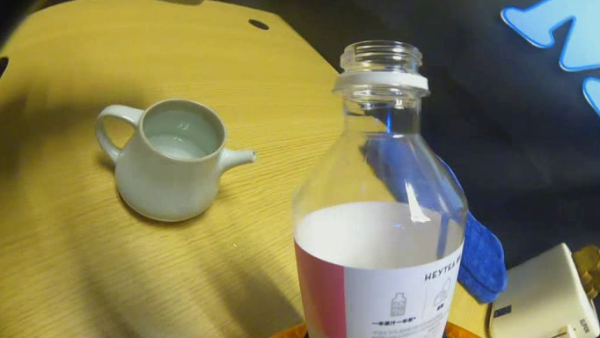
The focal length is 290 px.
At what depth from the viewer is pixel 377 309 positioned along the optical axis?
0.072 metres

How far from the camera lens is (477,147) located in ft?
1.375

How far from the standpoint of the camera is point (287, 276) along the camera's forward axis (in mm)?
220

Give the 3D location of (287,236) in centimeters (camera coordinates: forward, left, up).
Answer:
(25.1, 1.3, -6.9)

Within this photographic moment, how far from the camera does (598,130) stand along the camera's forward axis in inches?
10.31

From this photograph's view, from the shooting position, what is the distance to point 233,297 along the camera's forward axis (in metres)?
0.187

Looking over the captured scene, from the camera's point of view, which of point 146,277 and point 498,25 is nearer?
point 146,277

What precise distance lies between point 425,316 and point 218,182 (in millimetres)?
179

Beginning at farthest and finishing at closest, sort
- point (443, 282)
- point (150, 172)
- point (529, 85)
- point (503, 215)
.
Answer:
1. point (503, 215)
2. point (529, 85)
3. point (150, 172)
4. point (443, 282)

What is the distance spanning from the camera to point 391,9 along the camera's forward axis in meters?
0.479

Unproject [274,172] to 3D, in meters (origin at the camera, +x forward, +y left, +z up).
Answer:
(0.301, 0.028, -0.004)

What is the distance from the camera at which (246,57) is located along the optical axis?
1.480ft

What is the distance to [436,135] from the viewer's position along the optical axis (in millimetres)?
466

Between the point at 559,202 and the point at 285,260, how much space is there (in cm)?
46.3

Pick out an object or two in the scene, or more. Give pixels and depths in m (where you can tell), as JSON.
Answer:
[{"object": "teapot", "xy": [167, 160], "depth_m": 0.161}, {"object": "water bottle", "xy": [378, 235]}, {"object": "toaster", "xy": [546, 304], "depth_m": 0.200}]

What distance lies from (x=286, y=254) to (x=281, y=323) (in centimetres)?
7.0

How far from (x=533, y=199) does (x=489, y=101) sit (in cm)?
21.3

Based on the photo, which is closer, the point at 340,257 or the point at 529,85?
the point at 340,257
